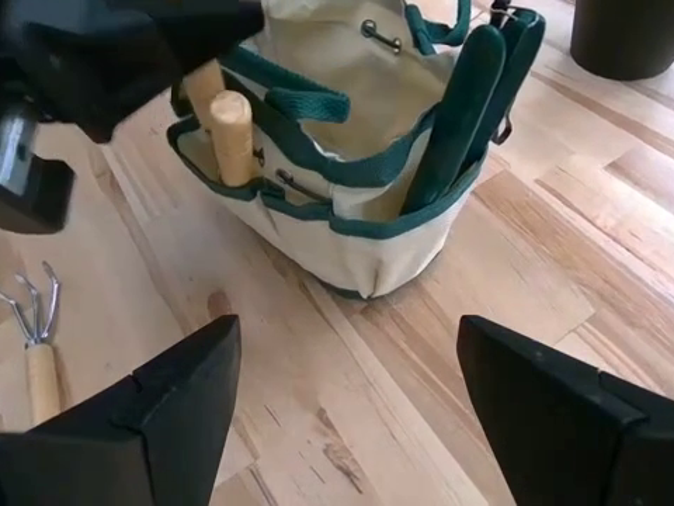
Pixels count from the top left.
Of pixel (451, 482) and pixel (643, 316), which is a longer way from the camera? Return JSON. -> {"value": "pixel (643, 316)"}
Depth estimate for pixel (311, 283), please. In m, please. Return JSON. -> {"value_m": 0.32}
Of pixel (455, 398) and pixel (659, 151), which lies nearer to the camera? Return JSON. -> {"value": "pixel (455, 398)"}
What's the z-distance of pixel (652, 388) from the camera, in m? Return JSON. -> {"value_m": 0.26}
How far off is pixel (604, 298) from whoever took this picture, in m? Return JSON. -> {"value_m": 0.29}
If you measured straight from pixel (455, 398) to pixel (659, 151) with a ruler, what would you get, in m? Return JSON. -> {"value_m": 0.25}
